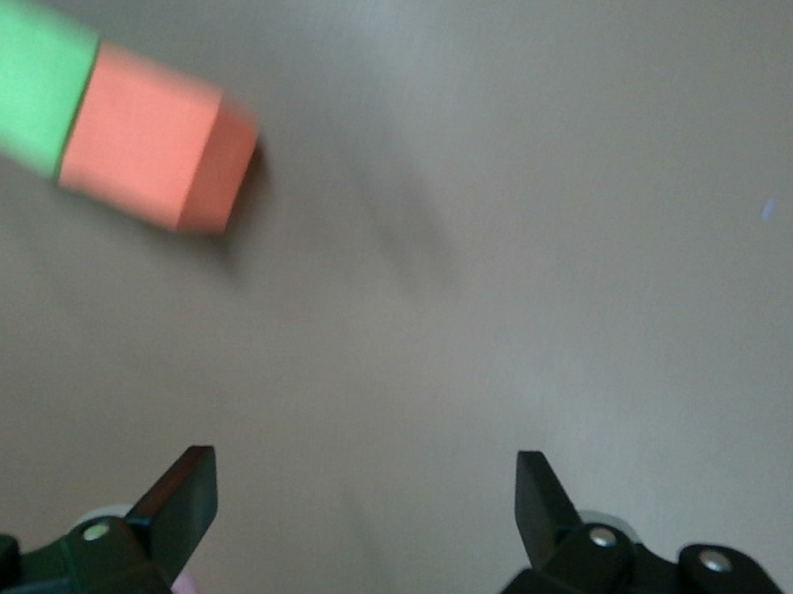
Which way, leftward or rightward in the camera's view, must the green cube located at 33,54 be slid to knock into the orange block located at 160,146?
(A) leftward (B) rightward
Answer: (B) rightward
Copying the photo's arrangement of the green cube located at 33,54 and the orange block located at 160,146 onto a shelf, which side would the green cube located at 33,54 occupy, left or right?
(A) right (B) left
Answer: (B) left
